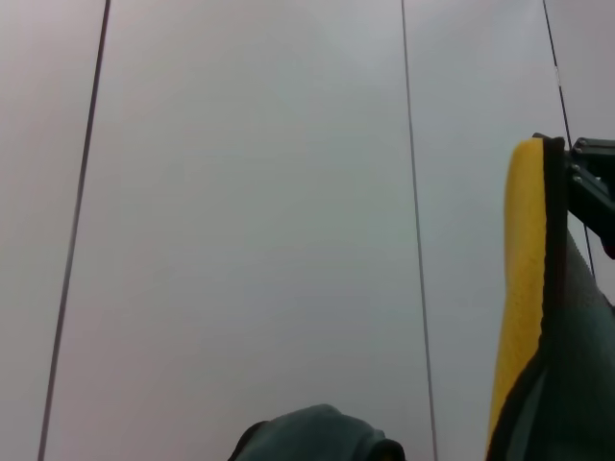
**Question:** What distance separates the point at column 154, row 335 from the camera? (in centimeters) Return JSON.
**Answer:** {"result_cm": 45.9}

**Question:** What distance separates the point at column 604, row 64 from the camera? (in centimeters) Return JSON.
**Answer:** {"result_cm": 94.5}

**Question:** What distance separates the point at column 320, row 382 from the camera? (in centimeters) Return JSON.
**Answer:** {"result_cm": 53.5}

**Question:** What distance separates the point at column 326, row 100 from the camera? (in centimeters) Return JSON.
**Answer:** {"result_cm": 63.5}

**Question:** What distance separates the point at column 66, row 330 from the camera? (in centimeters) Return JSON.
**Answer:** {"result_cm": 42.6}

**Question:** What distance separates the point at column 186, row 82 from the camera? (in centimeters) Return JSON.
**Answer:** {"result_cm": 53.6}

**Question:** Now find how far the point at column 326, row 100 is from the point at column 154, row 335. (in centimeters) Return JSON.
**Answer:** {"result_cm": 31.8}

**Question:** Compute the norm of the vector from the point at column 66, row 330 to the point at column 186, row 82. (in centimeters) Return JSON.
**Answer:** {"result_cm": 24.5}

